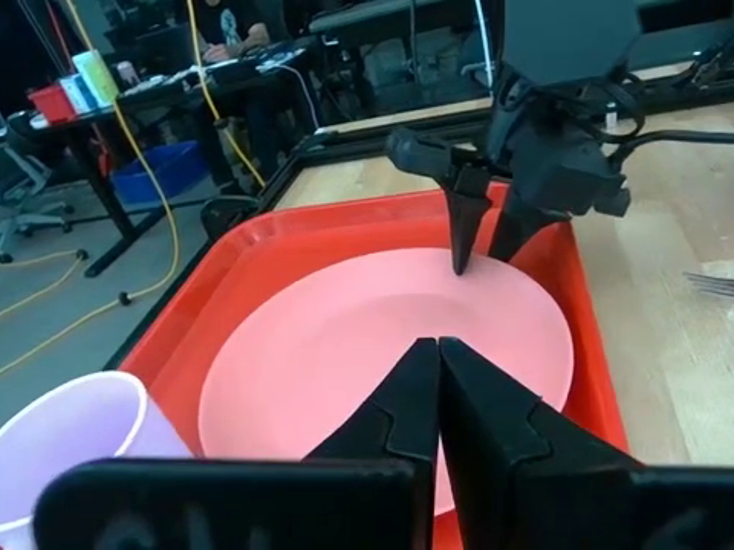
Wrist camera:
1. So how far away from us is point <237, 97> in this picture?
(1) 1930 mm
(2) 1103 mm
1
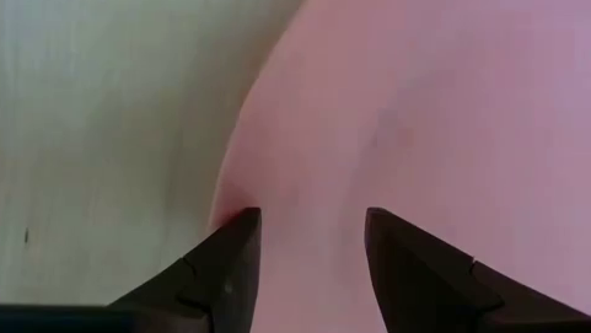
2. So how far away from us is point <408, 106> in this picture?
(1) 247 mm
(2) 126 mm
2
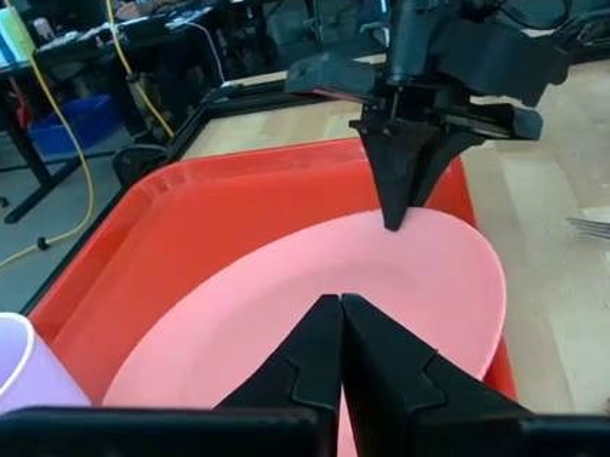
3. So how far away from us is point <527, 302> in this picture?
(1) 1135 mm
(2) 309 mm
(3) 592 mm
2
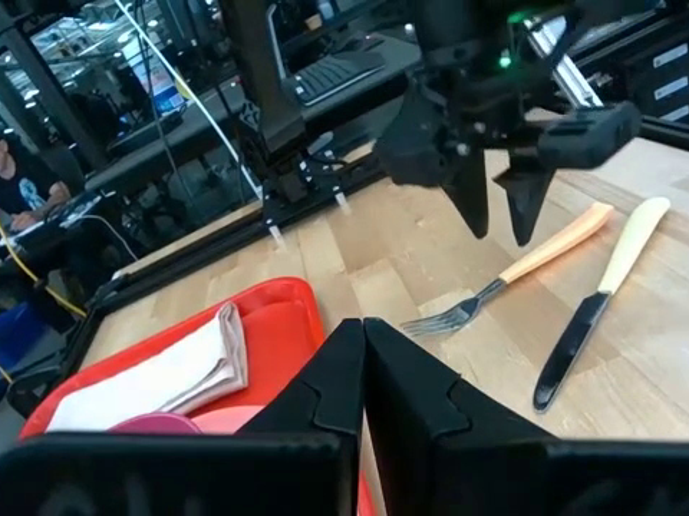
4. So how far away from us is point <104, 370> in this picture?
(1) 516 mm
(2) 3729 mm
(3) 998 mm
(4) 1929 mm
1
